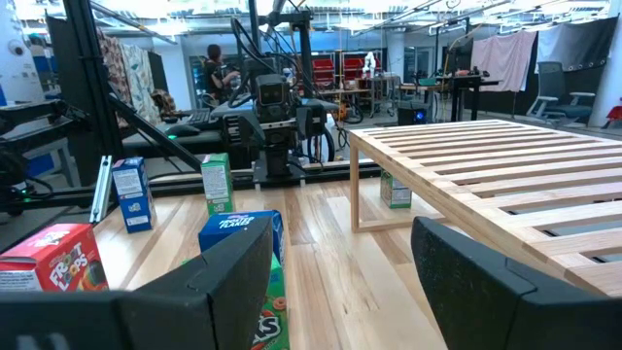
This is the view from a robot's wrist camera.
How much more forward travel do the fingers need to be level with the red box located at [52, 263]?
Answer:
Around 5.0 in to go.
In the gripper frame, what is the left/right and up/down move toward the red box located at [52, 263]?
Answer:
Shift 9.2 in to the left and 4.2 in down.
